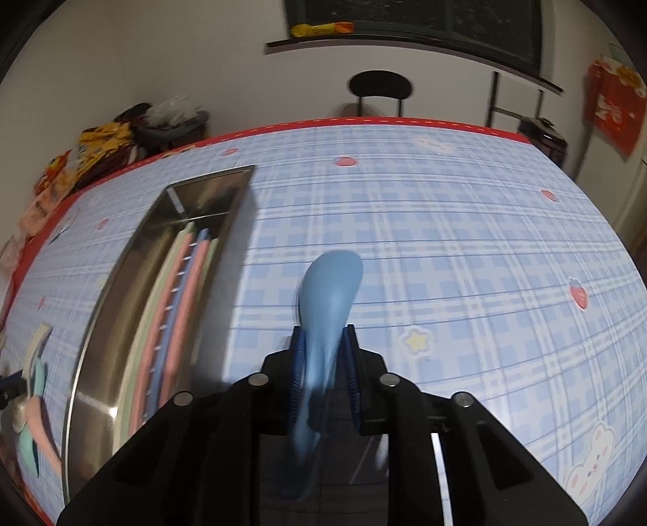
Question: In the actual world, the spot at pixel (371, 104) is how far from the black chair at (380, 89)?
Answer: 18.0 cm

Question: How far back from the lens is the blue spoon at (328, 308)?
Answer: The blue spoon at (328, 308) sits about 12.3 cm away.

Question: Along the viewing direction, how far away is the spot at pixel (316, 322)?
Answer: 12.1 cm or so.

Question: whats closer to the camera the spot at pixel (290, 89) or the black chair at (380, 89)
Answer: Should be the black chair at (380, 89).

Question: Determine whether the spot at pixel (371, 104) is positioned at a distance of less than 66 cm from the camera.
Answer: nope

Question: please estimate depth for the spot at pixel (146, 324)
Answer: Roughly 14.1 cm from the viewpoint.

